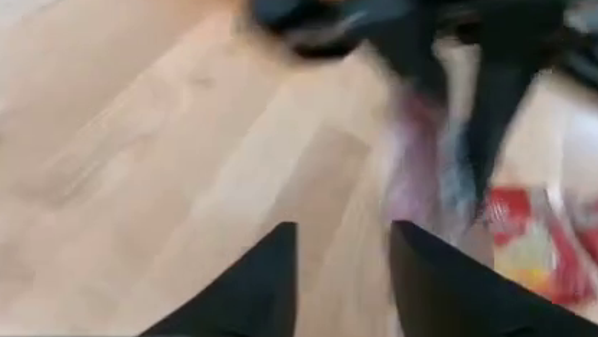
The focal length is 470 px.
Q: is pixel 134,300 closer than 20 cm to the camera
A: No
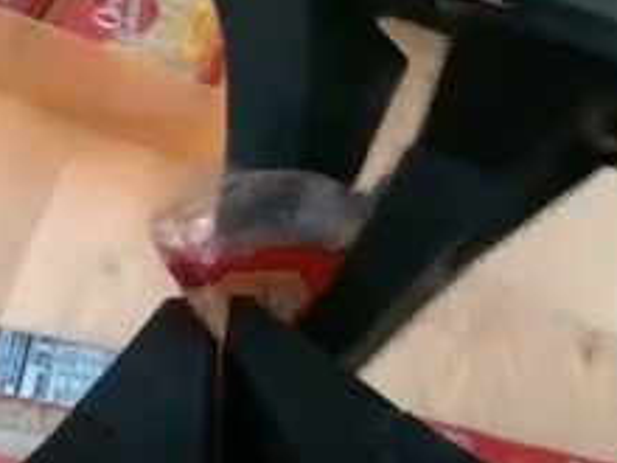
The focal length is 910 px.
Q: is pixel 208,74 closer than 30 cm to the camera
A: No
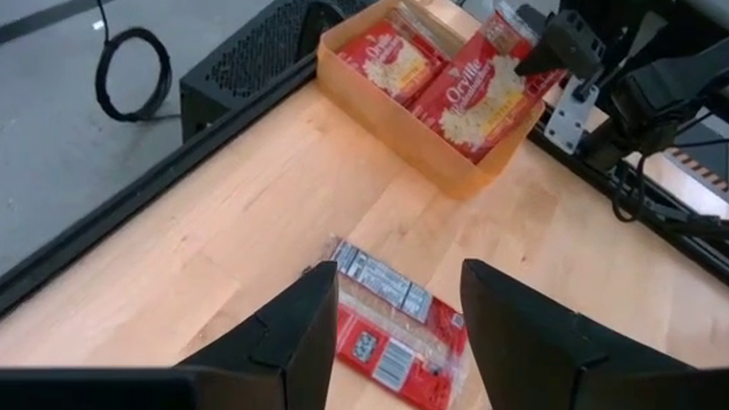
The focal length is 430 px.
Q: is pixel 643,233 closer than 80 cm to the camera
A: Yes
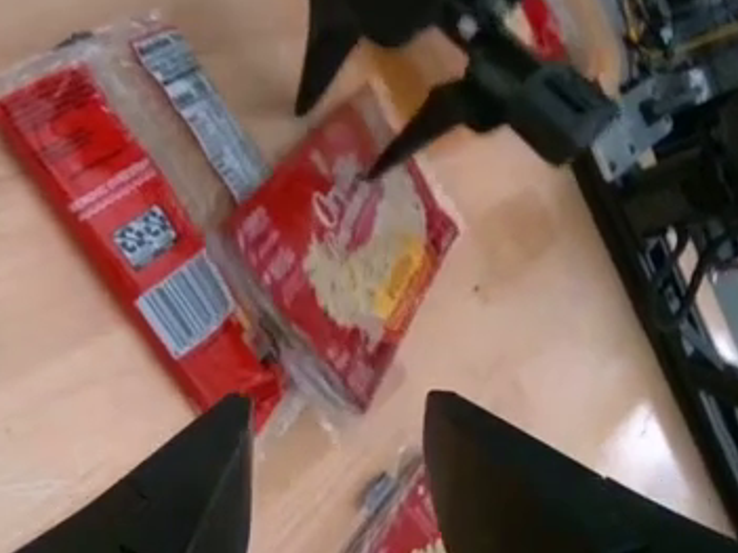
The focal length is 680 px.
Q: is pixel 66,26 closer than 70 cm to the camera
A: Yes
